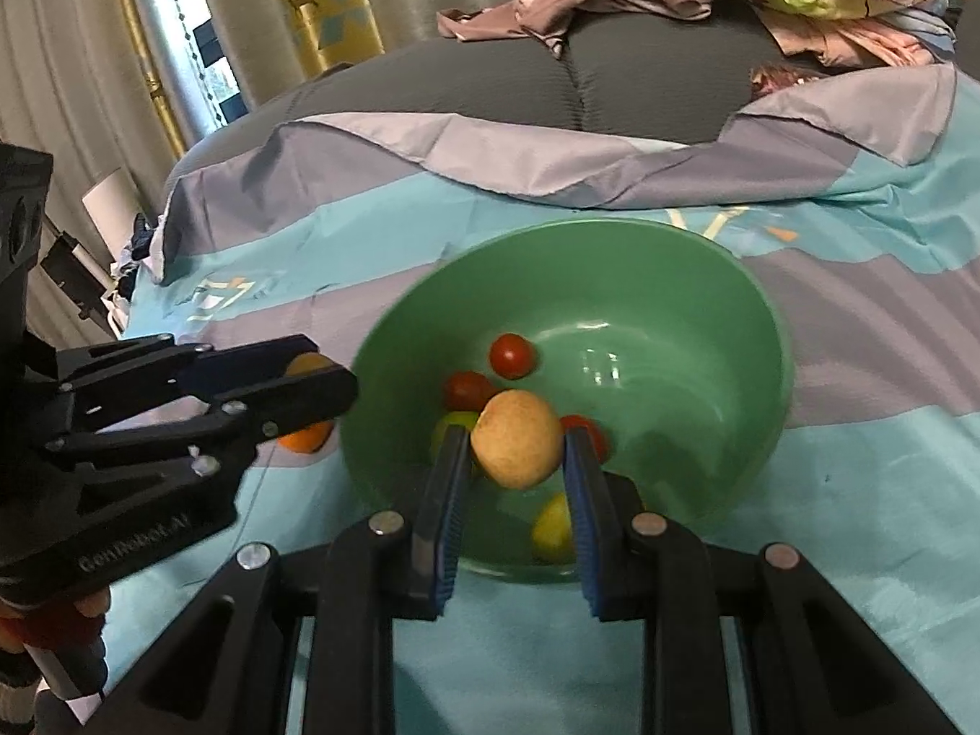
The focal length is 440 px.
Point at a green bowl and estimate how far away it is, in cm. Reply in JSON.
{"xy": [657, 336], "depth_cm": 25.9}
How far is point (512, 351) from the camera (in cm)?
27.2
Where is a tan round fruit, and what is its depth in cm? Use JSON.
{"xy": [517, 437], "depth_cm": 10.8}
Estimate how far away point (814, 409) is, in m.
0.212
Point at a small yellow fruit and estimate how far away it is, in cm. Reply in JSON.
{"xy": [553, 545], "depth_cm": 16.5}
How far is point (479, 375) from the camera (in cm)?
25.9
